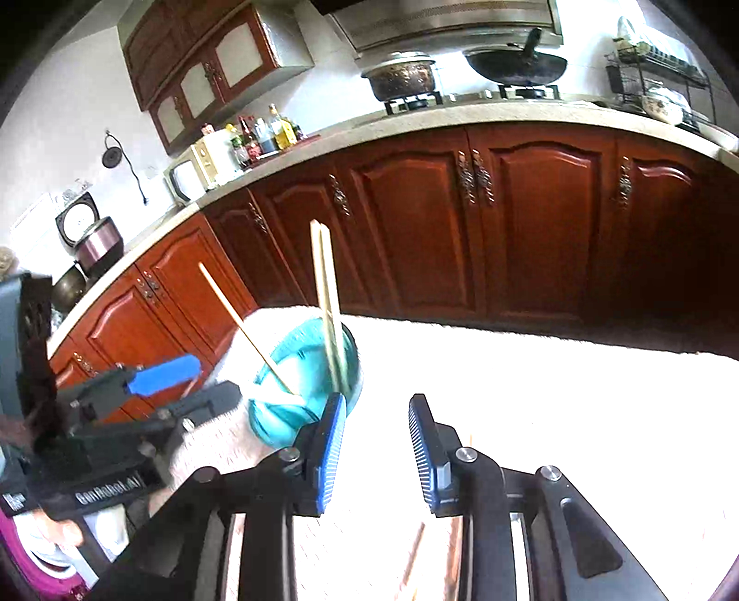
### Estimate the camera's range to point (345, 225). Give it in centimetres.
About 89.4 centimeters from the camera.

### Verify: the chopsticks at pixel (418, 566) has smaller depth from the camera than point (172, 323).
yes

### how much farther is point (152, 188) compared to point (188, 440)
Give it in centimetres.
Point (152, 188) sits 80.7 centimeters further back.

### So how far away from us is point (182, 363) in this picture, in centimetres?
I'd estimate 16.6 centimeters.

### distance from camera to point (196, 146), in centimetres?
100.8 centimeters.

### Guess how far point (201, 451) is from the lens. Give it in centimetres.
34.5 centimeters.

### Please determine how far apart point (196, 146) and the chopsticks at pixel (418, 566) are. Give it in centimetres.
Approximately 167.9 centimeters.

